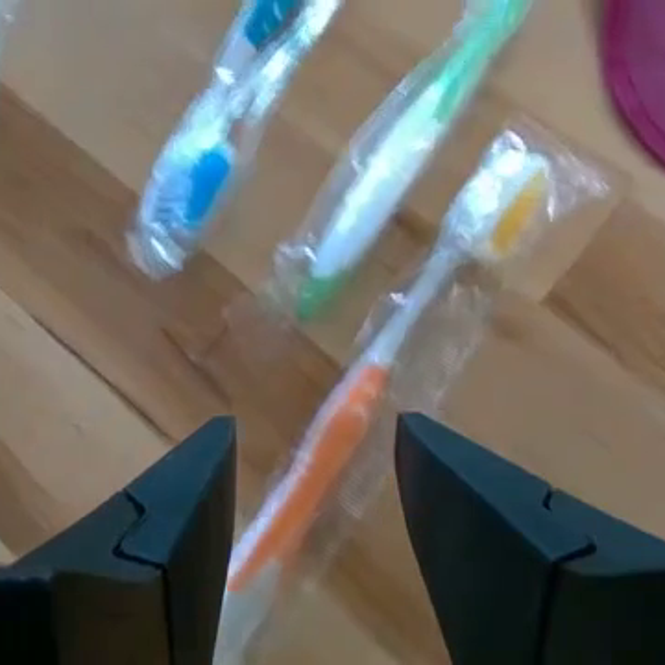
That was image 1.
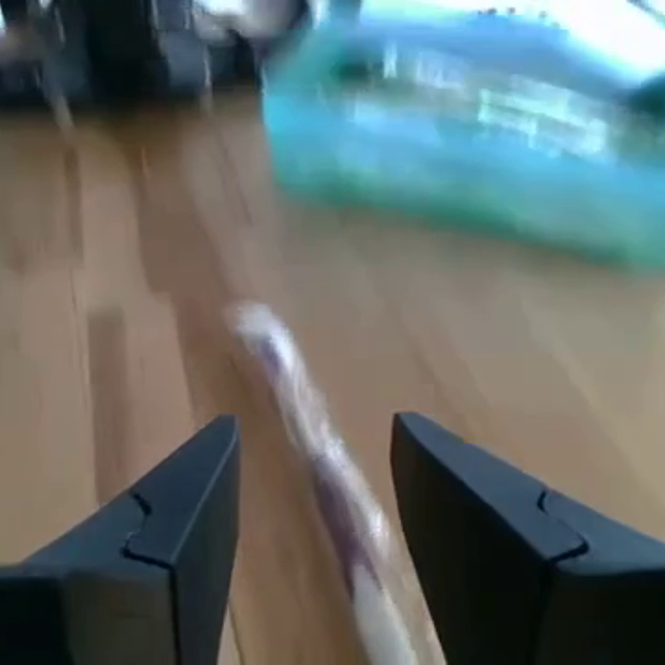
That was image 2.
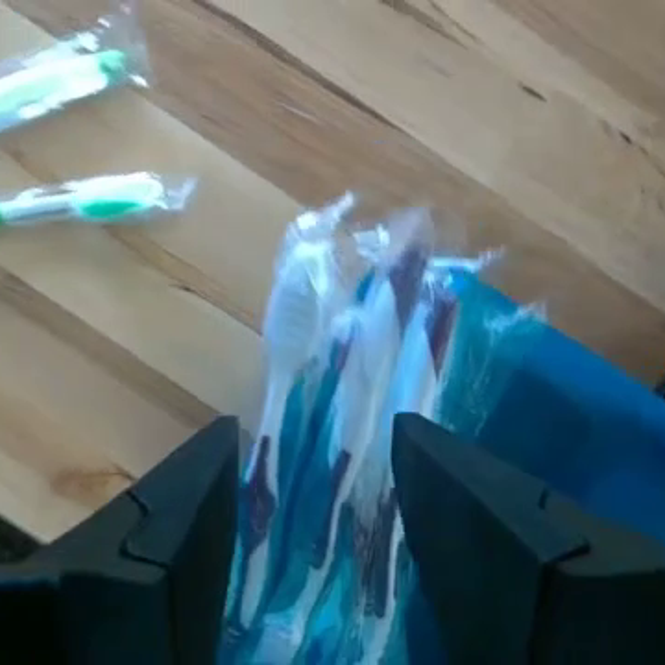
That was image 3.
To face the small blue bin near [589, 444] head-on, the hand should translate eight centimetres right and three centimetres down.
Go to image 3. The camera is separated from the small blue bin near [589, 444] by seventeen centimetres.
